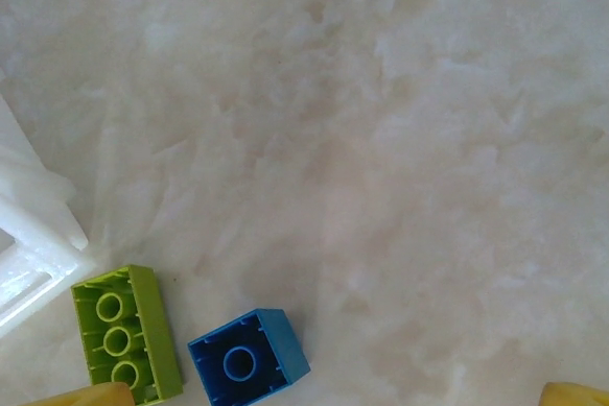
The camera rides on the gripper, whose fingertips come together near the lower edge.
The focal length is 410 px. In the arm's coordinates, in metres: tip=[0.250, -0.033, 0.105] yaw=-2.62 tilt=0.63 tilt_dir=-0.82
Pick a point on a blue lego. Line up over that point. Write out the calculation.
Blue lego: pixel (249, 358)
Going straight down, the gripper lands at: (370, 359)
Gap right in the image ≈ -0.047 m
Gap up in the image ≈ 0.003 m
Image right, in the arm's axes = (cos(yaw), sin(yaw)) = (cos(-2.62), sin(-2.62)) = (-0.867, -0.498)
Image up, in the arm's axes = (-sin(yaw), cos(yaw)) = (0.498, -0.867)
Move = gap right * image right + gap up * image up = -0.047 * (-0.867, -0.498) + 0.003 * (0.498, -0.867) = (0.042, 0.021) m
New position = tip + move = (0.250, -0.033) + (0.042, 0.021) = (0.292, -0.012) m
Length of the move = sqrt(0.042^2 + 0.021^2) = 0.047 m
Already lined up (within 0.02 m)? 0.047 >= 0.02, so no
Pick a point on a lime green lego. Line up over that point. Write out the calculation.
Lime green lego: pixel (126, 338)
Going straight down, the gripper lands at: (370, 359)
Gap right in the image ≈ -0.115 m
Gap up in the image ≈ 0.009 m
Image right, in the arm's axes = (cos(yaw), sin(yaw)) = (cos(-2.62), sin(-2.62)) = (-0.867, -0.498)
Image up, in the arm's axes = (-sin(yaw), cos(yaw)) = (0.498, -0.867)
Move = gap right * image right + gap up * image up = -0.115 * (-0.867, -0.498) + 0.009 * (0.498, -0.867) = (0.104, 0.049) m
New position = tip + move = (0.250, -0.033) + (0.104, 0.049) = (0.354, 0.016) m
Length of the move = sqrt(0.104^2 + 0.049^2) = 0.115 m
Already lined up (within 0.02 m)? 0.115 >= 0.02, so no
